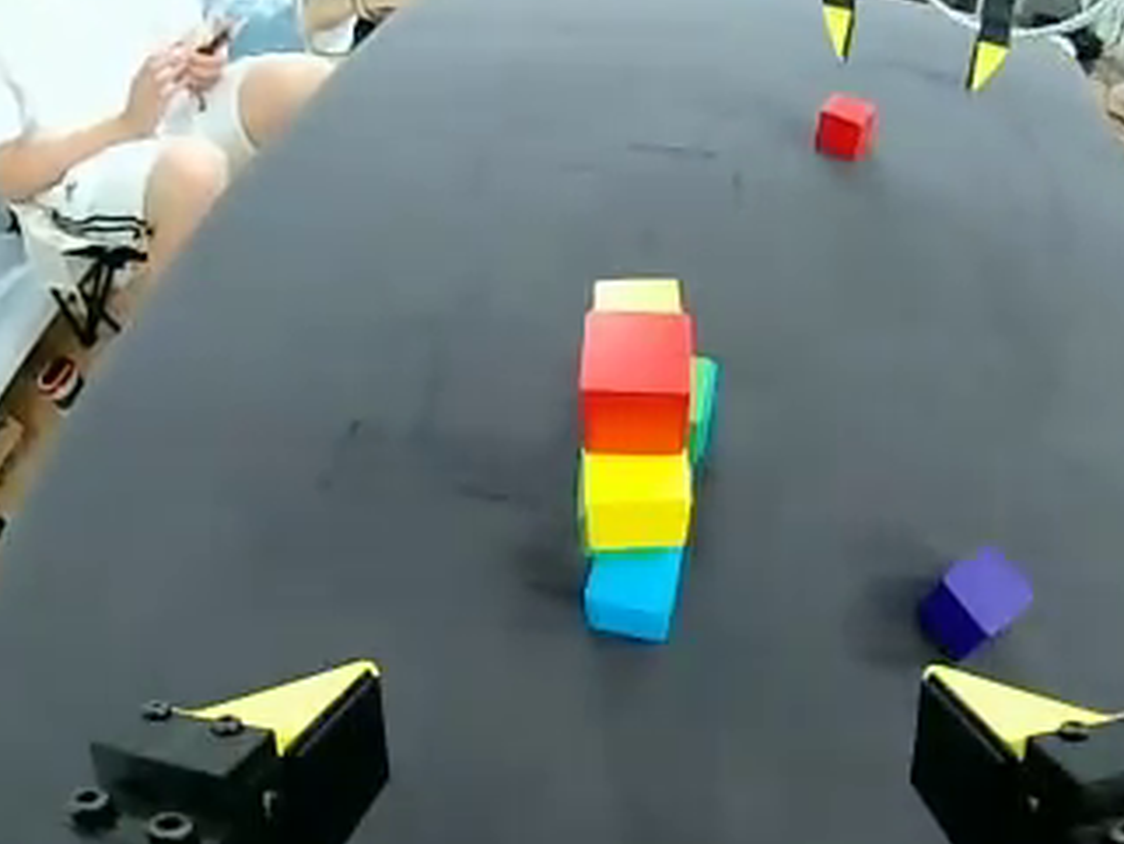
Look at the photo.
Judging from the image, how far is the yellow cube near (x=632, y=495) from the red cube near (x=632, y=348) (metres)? Around 0.042 metres
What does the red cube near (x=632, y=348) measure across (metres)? Around 0.030 metres
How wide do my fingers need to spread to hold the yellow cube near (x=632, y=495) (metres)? Around 0.032 metres
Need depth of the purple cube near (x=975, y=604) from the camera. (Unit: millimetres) Around 253 millimetres
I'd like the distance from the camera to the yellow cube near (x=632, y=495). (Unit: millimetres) Around 213 millimetres
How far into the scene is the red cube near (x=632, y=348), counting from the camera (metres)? Around 0.207 metres
